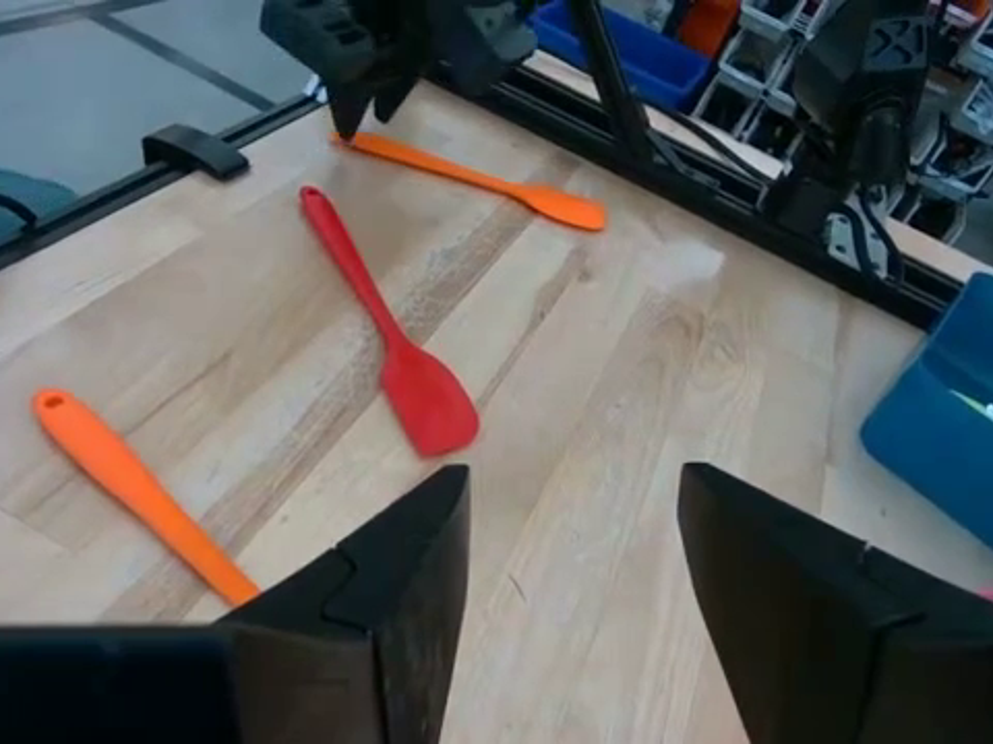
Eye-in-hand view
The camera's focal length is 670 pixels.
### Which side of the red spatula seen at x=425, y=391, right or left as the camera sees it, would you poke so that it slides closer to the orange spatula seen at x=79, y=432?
right

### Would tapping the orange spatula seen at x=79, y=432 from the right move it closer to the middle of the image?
no

